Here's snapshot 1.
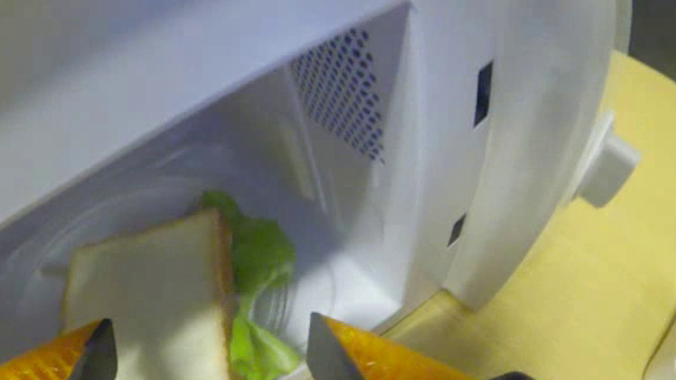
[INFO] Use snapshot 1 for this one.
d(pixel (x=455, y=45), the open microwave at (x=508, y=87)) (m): 0.032
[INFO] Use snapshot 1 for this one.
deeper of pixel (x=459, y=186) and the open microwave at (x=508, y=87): pixel (x=459, y=186)
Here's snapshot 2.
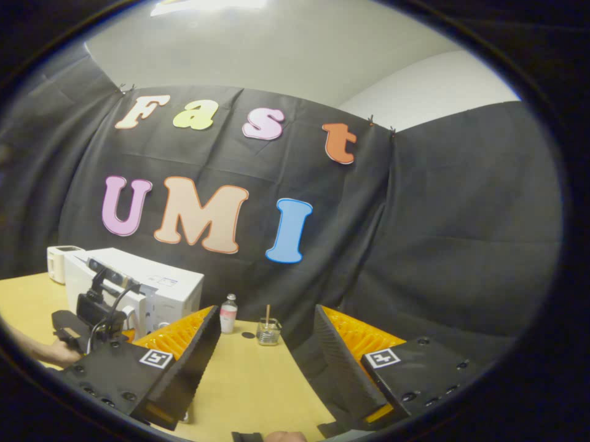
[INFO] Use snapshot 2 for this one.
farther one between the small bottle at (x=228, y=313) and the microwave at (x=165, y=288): small bottle
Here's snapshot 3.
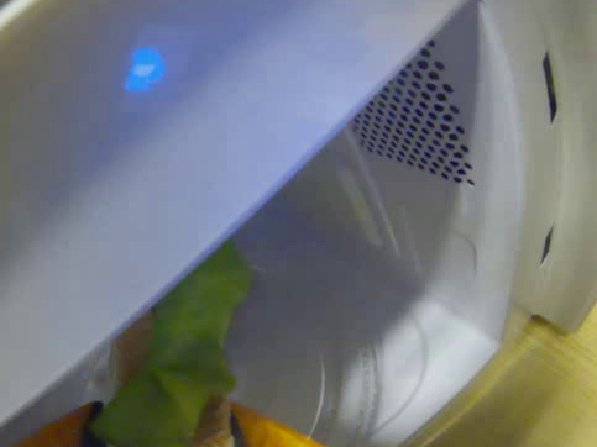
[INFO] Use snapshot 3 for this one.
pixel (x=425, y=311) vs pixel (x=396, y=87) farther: pixel (x=425, y=311)
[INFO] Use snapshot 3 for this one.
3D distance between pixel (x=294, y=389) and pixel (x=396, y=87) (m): 0.172
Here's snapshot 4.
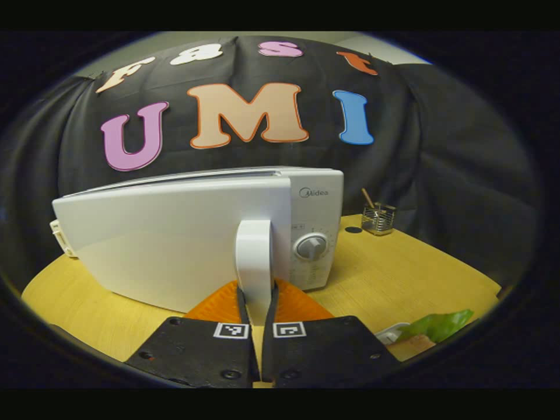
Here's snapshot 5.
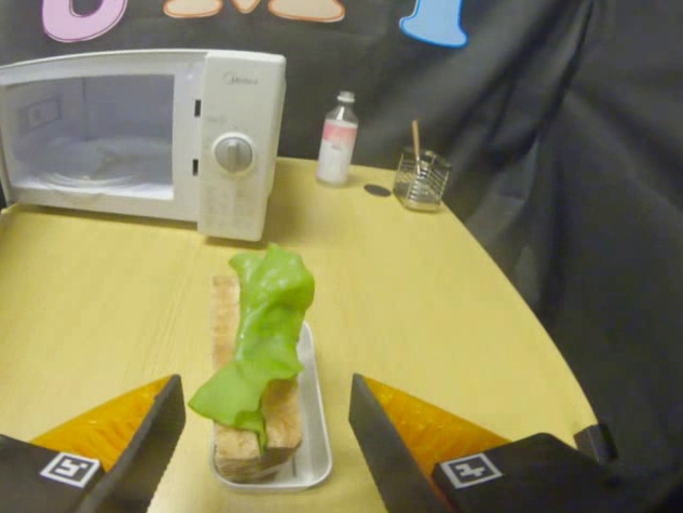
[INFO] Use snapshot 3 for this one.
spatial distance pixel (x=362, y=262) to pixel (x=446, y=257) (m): 0.076
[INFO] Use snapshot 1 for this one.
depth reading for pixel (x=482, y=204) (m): 0.160
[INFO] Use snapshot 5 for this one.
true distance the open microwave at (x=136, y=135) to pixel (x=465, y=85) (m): 0.685
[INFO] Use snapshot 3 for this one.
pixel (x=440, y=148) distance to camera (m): 0.117
